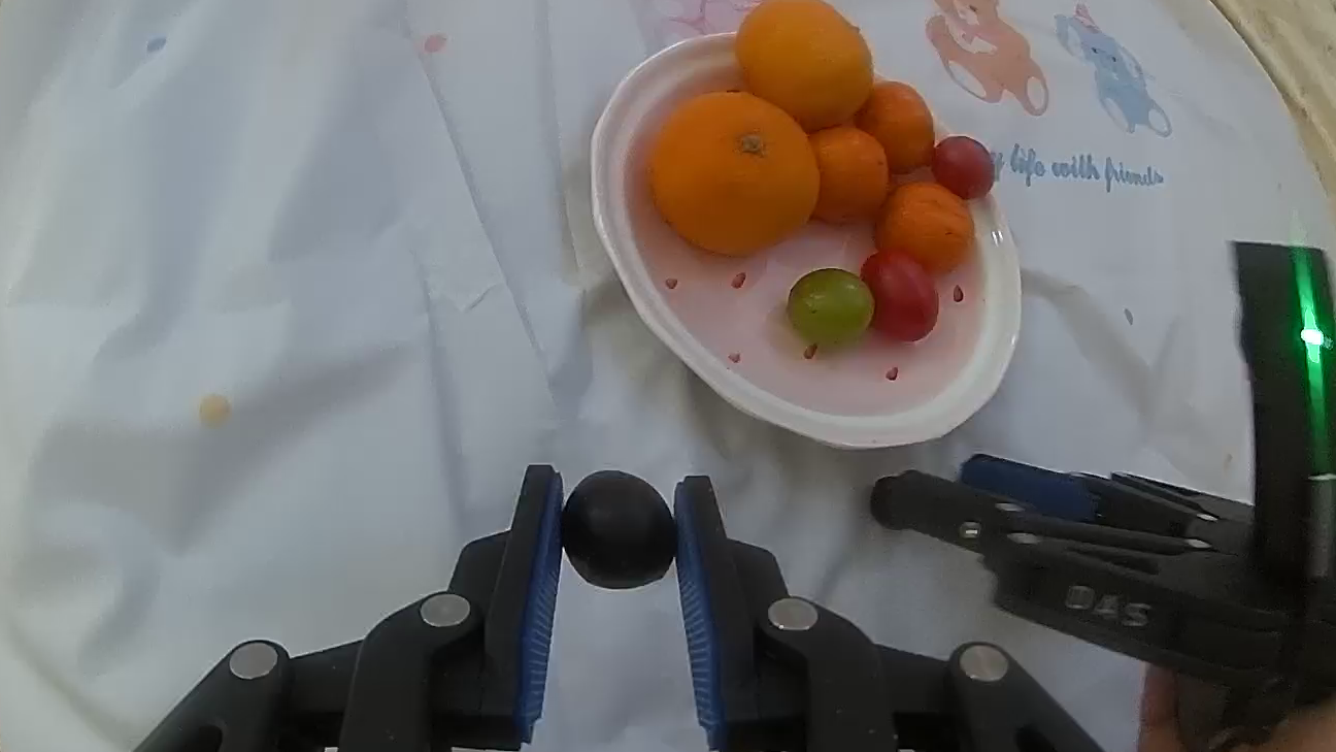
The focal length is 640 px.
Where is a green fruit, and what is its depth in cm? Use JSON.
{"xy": [831, 305], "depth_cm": 22.6}
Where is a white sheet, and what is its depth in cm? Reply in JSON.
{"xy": [328, 7], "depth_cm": 23.1}
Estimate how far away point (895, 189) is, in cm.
25.8
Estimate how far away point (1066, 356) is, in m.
0.257
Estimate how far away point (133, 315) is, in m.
0.166
